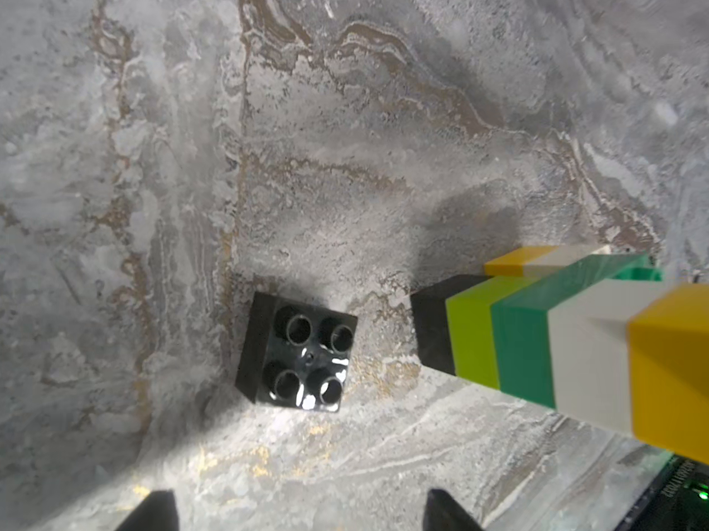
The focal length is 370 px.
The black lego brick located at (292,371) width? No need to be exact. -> About 0.04 metres
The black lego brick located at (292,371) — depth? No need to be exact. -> About 0.11 metres
